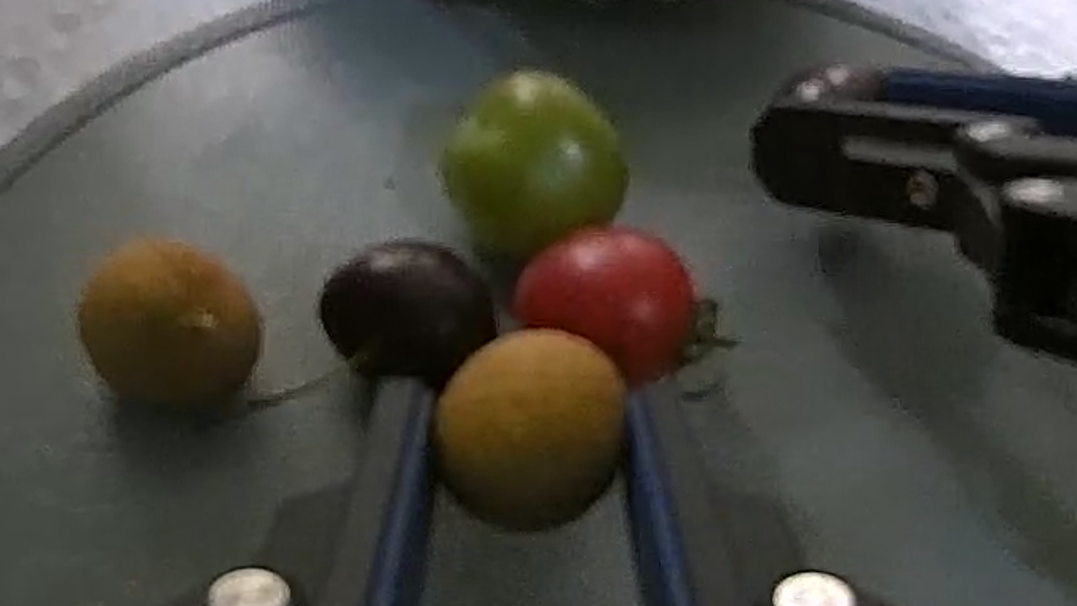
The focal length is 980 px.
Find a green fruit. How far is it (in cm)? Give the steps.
Location: (532, 161)
Opposite edges: (448, 196), (611, 124)
Size in pixels = sqrt((611 - 448)^2 + (196 - 124)^2) = 178 px
Physical size: about 2.9 cm
Depth = focal length * physical size / size in pixels = 980 * 2.9 / 178 = 16.0 cm
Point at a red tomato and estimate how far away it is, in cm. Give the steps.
Location: (621, 291)
Opposite edges: (538, 254), (691, 336)
Size in pixels = sqrt((691 - 538)^2 + (336 - 254)^2) = 174 px
Physical size: about 2.6 cm
Depth = focal length * physical size / size in pixels = 980 * 2.6 / 174 = 14.6 cm
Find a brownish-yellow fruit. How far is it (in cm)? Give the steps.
Location: (532, 413)
Opposite edges: (529, 330), (529, 530)
Size in pixels = 530 - 330 = 200 px
Physical size: about 2.4 cm
Depth = focal length * physical size / size in pixels = 980 * 2.4 / 200 = 11.8 cm
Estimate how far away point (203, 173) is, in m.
0.178
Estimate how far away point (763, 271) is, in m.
0.179
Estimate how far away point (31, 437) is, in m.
0.135
